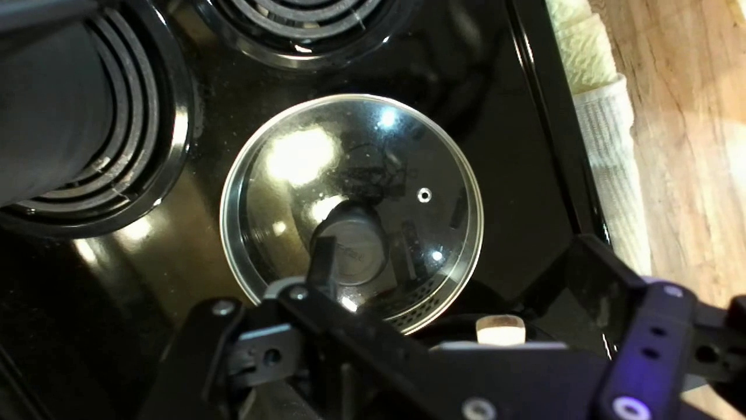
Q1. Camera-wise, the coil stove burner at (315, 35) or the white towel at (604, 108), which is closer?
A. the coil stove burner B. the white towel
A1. A.

